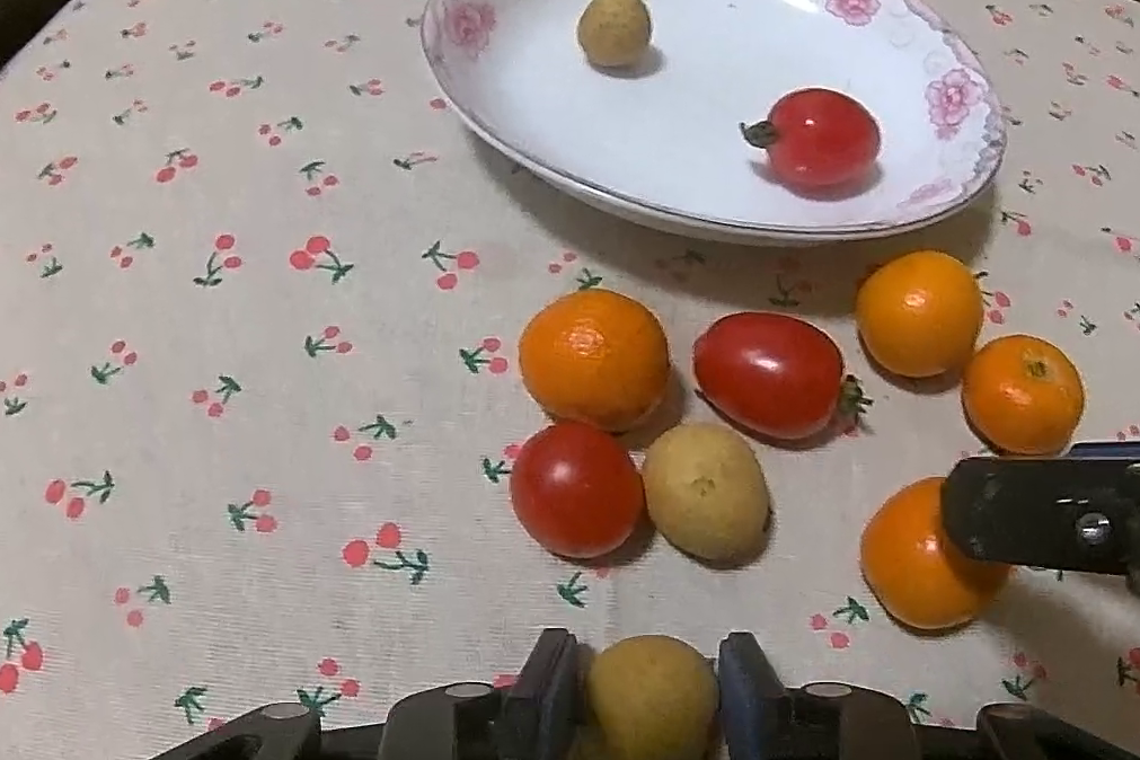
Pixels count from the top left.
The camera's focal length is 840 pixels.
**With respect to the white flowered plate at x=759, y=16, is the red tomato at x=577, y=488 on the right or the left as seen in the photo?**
left

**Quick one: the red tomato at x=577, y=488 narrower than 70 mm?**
Yep.

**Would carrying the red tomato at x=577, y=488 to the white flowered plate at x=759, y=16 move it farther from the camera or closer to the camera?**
farther

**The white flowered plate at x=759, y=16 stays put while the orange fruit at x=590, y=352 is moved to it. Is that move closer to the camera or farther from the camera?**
farther

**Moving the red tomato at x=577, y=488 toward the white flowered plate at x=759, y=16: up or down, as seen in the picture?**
up

